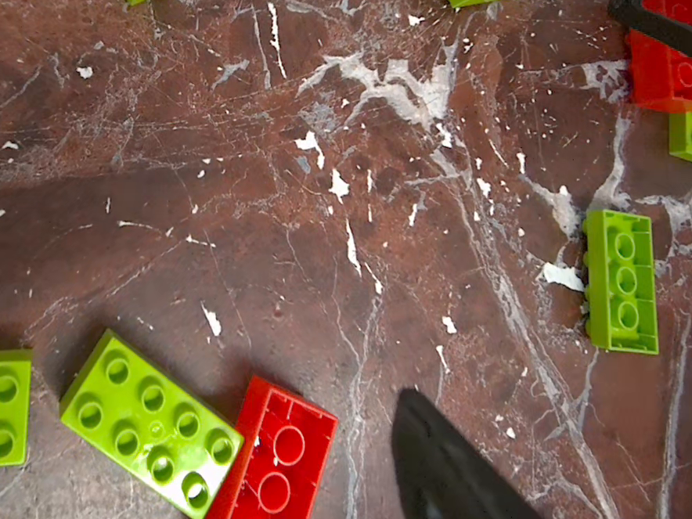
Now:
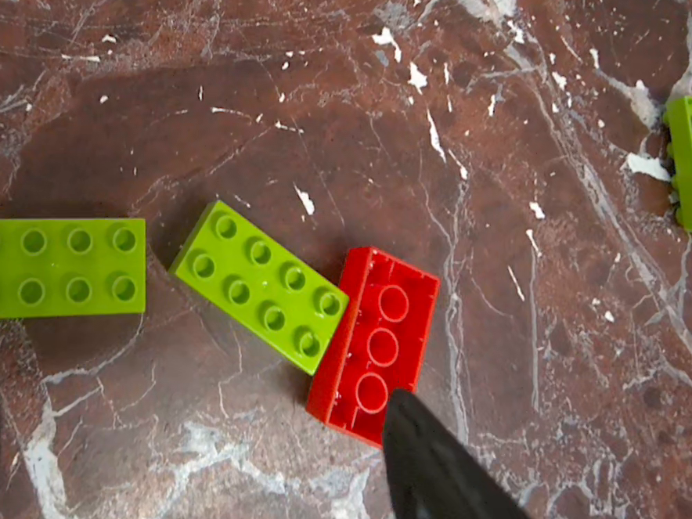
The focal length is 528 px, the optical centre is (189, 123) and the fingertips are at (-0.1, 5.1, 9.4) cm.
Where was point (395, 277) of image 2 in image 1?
[293, 417]
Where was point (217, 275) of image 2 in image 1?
[104, 423]
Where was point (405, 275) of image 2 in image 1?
[303, 415]
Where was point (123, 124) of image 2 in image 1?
[20, 242]
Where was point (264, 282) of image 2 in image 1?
[155, 428]
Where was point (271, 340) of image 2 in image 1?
[158, 487]
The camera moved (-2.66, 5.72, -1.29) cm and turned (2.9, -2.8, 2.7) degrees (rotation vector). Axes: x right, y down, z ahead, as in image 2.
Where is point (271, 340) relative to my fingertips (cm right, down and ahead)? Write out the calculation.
Match in image 1: (158, 487)
Lens distortion: small
Corrected for the turn = (158, 487) rotated by (-2.9, 2.8, -2.7) degrees = (202, 528)
Parallax in y = 528 - 340 = 188 px
Pixels from centre = 528 - 123 = 405 px
Depth = (focal length · move down - pixels from centre · move ahead) / parallax = (528 · 5.72 - 405 · (-1.29)) / 188 = (3020.16 - (-522.45)) / 188 = 3542.61 / 188 = 18.8 cm
Right of the camera ≈ 2.9 cm
Down from the camera ≈ 7.2 cm
From the fingertips = (right, down, depth) - fingertips = (2.9, 7.2, 18.8) - (-0.1, 5.1, 9.4) = (3.0, 2.1, 9.4) cm
Between the fingers? no
